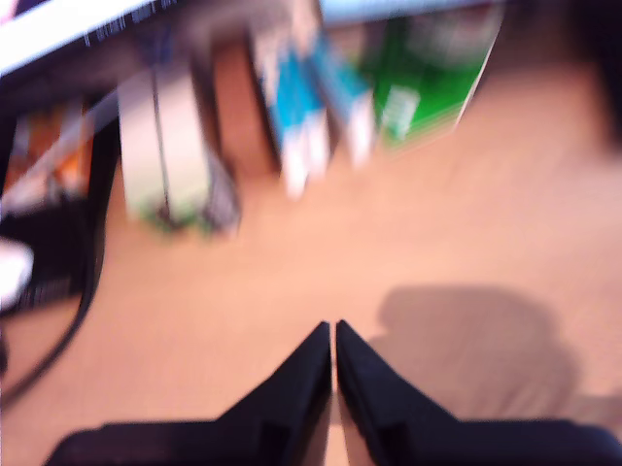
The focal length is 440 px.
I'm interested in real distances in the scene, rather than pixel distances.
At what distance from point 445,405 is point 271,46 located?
0.918 feet

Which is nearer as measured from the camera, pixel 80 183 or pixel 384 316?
pixel 384 316

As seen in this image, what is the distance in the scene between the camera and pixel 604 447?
0.173ft

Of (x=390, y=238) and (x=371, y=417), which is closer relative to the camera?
(x=371, y=417)

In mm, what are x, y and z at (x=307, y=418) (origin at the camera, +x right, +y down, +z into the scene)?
(-3, 35, 88)

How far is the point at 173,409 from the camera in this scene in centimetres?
27.0

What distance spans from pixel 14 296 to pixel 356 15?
34.8cm

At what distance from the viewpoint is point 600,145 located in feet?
0.92

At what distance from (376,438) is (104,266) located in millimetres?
322

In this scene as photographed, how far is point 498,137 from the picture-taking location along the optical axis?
304mm

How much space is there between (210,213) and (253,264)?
0.157 ft

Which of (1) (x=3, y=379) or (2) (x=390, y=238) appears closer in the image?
(2) (x=390, y=238)

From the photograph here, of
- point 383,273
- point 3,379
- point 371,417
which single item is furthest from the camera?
point 3,379

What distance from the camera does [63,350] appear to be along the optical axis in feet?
1.03

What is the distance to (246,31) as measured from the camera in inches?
13.83

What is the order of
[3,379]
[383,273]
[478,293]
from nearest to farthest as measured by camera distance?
[478,293] < [383,273] < [3,379]

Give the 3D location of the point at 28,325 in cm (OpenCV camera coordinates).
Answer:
(-22.1, 6.3, 33.3)

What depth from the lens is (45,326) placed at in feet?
1.08

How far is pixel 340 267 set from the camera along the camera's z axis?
287mm

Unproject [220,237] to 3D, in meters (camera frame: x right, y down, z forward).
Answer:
(-0.076, -0.004, 0.327)

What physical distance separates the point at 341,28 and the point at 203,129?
0.15 metres

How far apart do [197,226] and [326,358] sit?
24.9cm

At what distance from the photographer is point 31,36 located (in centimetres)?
27.5
